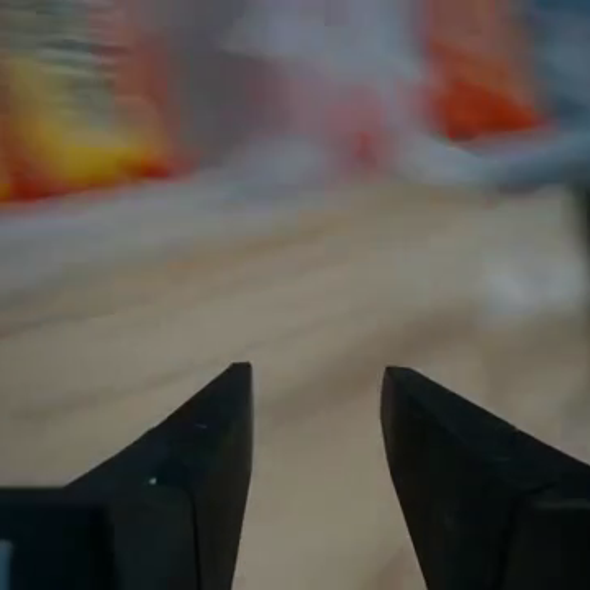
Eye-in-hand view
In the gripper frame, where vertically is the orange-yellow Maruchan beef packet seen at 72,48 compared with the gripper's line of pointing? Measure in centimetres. up: 8.1 cm
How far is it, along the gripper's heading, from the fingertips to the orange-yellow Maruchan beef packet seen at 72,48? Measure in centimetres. 17.2 cm
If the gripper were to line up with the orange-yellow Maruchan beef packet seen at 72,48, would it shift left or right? left
